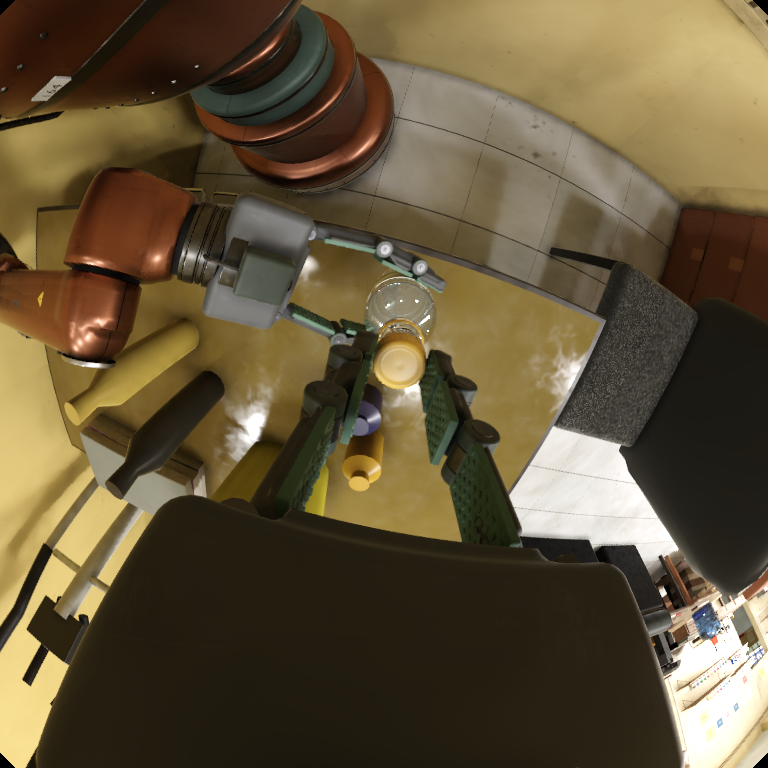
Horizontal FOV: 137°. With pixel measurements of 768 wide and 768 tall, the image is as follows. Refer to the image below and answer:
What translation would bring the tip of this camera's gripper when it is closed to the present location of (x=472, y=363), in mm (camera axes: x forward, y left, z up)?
(263, -115, 24)

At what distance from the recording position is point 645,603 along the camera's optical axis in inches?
50.62

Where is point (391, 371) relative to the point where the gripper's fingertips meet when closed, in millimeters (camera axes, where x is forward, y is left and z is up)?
(11, 4, 2)

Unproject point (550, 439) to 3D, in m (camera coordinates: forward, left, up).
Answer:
(1.347, -0.779, -0.260)

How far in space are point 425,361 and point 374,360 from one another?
0.03 metres

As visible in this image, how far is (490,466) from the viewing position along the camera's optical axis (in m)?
0.10

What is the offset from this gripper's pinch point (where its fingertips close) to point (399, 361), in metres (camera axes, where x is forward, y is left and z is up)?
(0.008, -0.001, 0.008)

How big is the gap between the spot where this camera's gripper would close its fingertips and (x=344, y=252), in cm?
26.4

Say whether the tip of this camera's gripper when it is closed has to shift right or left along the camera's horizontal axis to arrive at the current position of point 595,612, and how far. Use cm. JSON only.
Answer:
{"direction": "right", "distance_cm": 2.8}

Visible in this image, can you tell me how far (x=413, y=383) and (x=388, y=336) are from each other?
0.100 feet

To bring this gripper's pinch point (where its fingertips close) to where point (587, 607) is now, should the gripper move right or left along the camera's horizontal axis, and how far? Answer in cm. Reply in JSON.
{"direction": "right", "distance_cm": 2.7}

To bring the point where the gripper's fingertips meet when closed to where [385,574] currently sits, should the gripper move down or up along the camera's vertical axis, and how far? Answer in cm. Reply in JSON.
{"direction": "down", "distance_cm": 3.2}

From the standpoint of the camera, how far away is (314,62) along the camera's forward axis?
35.2cm

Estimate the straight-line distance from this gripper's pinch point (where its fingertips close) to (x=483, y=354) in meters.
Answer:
0.29

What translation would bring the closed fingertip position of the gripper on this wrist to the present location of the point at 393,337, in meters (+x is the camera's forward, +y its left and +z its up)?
(0.008, 0.003, 0.021)

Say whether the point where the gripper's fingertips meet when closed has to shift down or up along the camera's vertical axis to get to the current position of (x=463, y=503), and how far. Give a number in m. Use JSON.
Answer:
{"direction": "down", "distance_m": 0.046}

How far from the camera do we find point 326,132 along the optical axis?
22.46 inches

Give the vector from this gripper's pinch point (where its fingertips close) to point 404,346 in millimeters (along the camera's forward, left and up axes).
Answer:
(4, -3, 16)

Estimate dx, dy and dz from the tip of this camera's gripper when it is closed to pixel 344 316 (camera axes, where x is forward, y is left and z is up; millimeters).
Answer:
(242, 60, 84)

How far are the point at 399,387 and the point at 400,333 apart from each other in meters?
0.03
